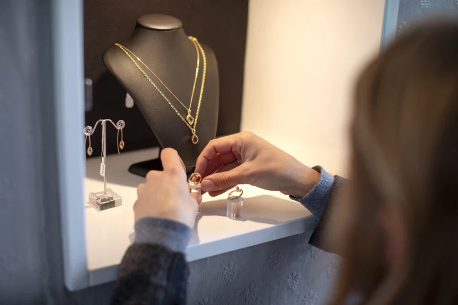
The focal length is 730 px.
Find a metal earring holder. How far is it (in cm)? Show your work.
Position in the image: (107, 193)
Edges: (103, 120), (104, 209)
Span in pixels = √((104 - 103)² + (209 - 120)²) = 89 px
Physical span ≈ 13.5 cm
Distance = focal length × physical span / span in pixels = 730 × 13.5 / 89 = 110.7 cm
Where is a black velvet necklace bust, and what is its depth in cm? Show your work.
Position in the image: (178, 79)
Edges: (141, 17), (195, 163)
Span in pixels = √((195 - 141)² + (163 - 17)²) = 156 px
Physical span ≈ 26.0 cm
Distance = focal length × physical span / span in pixels = 730 × 26.0 / 156 = 121.7 cm
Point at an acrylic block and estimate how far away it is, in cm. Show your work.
Position in the image: (104, 200)
Edges: (87, 202), (122, 199)
Span in pixels = √((122 - 87)² + (202 - 199)²) = 35 px
Physical span ≈ 5.2 cm
Distance = focal length × physical span / span in pixels = 730 × 5.2 / 35 = 108.5 cm
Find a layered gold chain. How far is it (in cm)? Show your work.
Position in the image: (185, 121)
Edges: (118, 43), (198, 140)
Span in pixels = √((198 - 118)² + (140 - 43)²) = 126 px
Physical span ≈ 20.8 cm
Distance = focal length × physical span / span in pixels = 730 × 20.8 / 126 = 120.5 cm
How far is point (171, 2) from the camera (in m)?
1.351
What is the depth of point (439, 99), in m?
0.742
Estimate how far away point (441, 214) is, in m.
0.761
